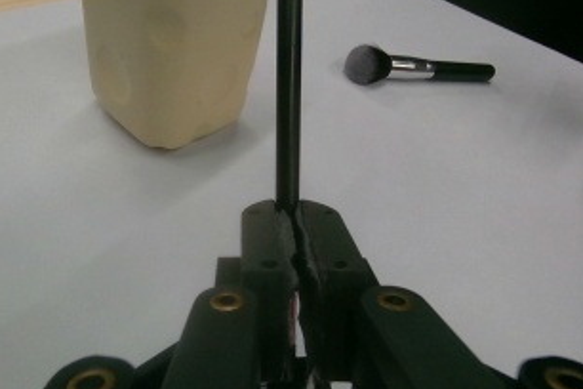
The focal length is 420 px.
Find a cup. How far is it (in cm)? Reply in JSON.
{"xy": [172, 52], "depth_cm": 20.0}
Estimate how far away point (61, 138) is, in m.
0.249
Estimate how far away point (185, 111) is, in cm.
23.4
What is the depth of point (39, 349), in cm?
17.1
